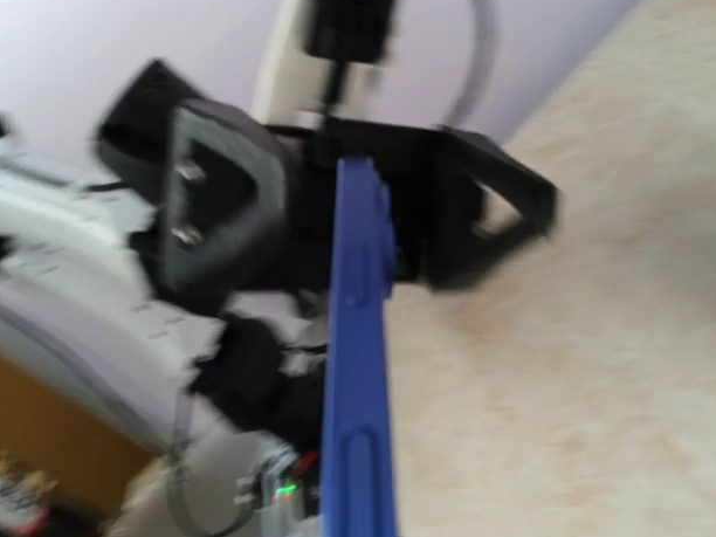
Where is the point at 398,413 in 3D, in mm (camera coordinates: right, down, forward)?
(35, 125, 507)

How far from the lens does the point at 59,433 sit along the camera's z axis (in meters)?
1.445

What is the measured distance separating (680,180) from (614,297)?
0.353 feet

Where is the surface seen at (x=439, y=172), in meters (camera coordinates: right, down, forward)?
(0.033, -0.039, 0.242)

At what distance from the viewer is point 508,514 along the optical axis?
352 mm

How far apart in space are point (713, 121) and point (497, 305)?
9.11 inches

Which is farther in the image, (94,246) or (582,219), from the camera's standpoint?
(582,219)

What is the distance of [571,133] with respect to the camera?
576 mm

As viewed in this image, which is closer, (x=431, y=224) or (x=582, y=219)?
(x=431, y=224)

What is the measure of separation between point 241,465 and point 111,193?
0.395 m

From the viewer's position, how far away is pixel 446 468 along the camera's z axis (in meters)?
0.420

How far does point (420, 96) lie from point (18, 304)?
55.9 cm

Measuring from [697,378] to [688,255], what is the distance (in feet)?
0.314

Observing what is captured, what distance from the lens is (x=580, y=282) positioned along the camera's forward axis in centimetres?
43.5

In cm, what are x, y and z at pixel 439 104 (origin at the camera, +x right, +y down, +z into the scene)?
(9.6, -19.3, 68.8)

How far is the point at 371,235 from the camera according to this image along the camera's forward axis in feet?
0.338

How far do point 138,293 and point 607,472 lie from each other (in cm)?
37.7

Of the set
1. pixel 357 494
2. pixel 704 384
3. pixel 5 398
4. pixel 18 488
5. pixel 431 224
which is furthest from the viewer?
pixel 5 398

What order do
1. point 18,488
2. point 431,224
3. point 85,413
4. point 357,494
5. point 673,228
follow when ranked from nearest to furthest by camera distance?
point 357,494
point 431,224
point 673,228
point 18,488
point 85,413

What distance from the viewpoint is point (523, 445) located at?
380mm

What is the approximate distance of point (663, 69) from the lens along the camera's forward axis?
516 mm

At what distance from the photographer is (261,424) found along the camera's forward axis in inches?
20.77
